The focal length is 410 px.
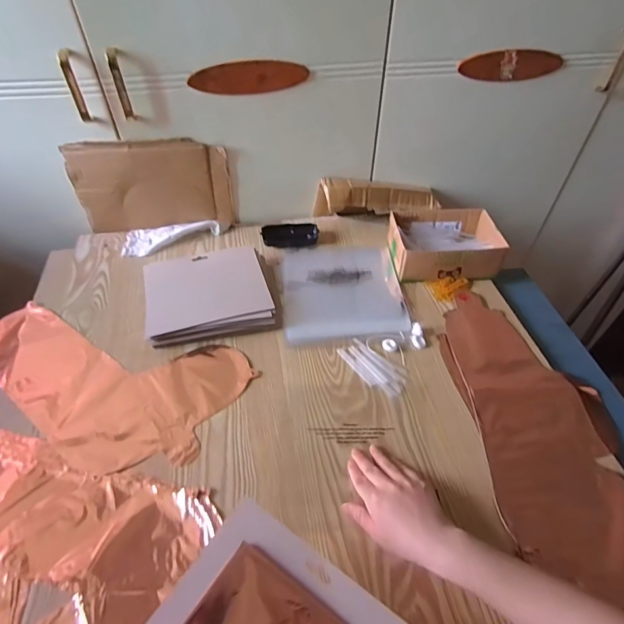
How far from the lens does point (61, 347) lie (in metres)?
0.644

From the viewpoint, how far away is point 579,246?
123.0 cm

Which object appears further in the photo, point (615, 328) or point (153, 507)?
point (615, 328)

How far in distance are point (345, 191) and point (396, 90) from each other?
0.199 metres

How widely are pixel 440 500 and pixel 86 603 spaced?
399 mm

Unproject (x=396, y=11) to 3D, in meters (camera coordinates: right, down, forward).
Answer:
(0.136, -0.481, 0.654)

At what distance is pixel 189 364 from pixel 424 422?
354mm

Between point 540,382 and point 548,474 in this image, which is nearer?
point 548,474

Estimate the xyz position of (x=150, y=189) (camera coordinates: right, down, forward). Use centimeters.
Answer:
(-31.1, -23.7, 78.6)

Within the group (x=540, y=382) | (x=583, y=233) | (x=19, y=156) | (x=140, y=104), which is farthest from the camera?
(x=583, y=233)

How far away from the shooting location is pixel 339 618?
356mm

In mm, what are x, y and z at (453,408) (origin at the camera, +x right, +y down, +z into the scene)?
(199, 136, 575)

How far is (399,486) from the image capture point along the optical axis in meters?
0.450

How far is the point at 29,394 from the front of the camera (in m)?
0.584

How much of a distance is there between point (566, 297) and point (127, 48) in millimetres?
1350

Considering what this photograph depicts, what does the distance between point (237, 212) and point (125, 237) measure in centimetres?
23.0

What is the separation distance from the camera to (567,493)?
49.3 cm

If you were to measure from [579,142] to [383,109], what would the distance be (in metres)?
0.452

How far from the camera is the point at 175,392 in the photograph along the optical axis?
586mm

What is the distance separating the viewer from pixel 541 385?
597 mm

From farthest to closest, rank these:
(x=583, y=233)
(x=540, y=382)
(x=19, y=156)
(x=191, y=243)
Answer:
1. (x=583, y=233)
2. (x=19, y=156)
3. (x=191, y=243)
4. (x=540, y=382)

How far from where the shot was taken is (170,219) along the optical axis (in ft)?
2.752
